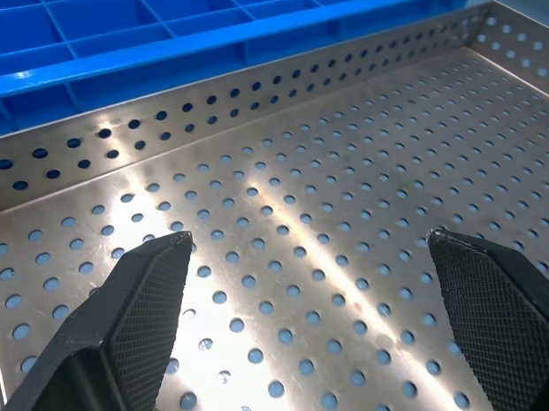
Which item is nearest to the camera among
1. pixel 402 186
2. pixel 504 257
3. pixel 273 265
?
pixel 504 257

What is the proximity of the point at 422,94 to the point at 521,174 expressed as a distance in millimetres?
104

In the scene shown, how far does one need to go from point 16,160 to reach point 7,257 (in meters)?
0.05

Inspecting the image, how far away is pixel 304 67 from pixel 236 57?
5.5 cm

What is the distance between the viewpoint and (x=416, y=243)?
0.689ft

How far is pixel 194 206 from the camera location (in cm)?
20.8

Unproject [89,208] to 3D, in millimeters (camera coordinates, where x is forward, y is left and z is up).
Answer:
(199, 107, -2)

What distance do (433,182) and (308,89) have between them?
11.7 cm

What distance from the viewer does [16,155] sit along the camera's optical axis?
0.17m

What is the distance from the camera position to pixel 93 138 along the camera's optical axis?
0.634ft

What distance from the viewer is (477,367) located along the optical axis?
0.260ft

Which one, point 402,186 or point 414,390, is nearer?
point 414,390

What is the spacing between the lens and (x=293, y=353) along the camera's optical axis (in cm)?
16.4

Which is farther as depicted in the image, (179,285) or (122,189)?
(122,189)

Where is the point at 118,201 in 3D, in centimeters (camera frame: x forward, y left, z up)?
(20.4, 9.2, 0.3)

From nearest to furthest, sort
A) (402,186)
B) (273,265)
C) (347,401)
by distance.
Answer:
(347,401) < (273,265) < (402,186)

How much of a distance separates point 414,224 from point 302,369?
0.376ft

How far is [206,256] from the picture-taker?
189mm

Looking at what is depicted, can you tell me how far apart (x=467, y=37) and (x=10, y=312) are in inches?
17.17

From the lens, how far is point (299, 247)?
0.654 ft

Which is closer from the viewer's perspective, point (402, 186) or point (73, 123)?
point (73, 123)

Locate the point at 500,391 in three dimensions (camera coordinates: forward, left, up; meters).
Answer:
(0.071, -0.046, -0.038)

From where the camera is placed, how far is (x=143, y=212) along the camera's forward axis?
201 mm
